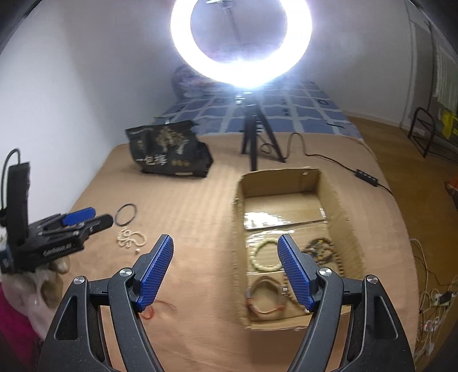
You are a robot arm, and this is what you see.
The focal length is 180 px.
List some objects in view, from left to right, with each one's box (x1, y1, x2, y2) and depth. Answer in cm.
- black plastic bag: [126, 120, 213, 177]; 41.8 cm
- cardboard box: [234, 168, 364, 330]; 32.6 cm
- black tripod: [237, 93, 286, 171]; 34.0 cm
- beaded bracelet: [250, 238, 283, 272]; 25.5 cm
- beaded bracelet: [302, 237, 344, 276]; 25.2 cm

